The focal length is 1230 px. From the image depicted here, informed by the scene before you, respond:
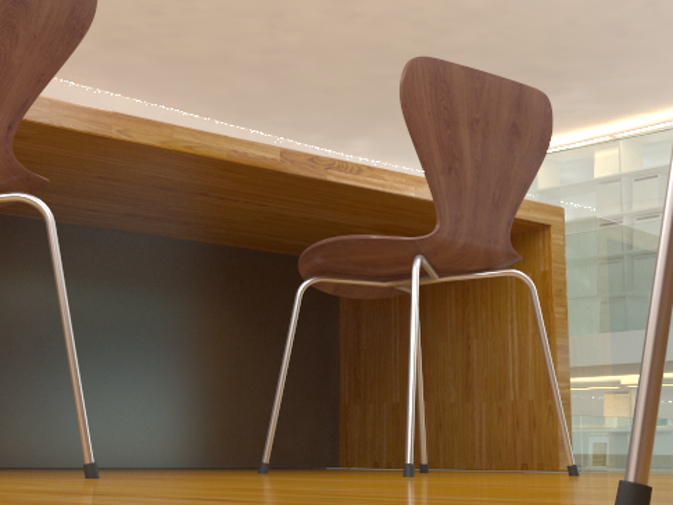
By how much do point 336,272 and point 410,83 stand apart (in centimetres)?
40

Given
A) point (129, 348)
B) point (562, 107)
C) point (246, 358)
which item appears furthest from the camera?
point (562, 107)

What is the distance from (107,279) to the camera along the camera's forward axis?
2875 mm

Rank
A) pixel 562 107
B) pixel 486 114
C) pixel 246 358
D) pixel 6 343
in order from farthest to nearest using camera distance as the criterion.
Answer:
pixel 562 107
pixel 246 358
pixel 6 343
pixel 486 114

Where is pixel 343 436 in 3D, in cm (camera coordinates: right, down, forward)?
(2, 49, 329)

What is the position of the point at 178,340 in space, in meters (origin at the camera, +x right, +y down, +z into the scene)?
(-0.39, 0.21, 2.99)

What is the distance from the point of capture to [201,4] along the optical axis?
7979 mm

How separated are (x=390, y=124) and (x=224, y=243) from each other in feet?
23.9

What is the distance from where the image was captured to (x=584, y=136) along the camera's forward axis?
10.6m

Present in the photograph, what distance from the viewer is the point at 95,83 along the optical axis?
30.7 ft

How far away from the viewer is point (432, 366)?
10.1 ft

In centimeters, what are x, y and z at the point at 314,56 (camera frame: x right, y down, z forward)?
(-16, -142, 885)

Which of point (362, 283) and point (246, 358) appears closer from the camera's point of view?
point (362, 283)

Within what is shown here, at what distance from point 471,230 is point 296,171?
15.5 inches

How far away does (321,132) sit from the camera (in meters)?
10.6

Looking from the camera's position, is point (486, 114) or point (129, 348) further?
point (129, 348)

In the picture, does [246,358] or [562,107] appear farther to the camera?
[562,107]

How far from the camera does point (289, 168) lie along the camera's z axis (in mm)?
2331

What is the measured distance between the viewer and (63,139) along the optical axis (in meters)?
2.08

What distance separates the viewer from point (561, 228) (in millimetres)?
2873

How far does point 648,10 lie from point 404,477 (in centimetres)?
655

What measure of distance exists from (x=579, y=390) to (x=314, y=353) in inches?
29.1

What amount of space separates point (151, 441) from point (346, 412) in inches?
23.8
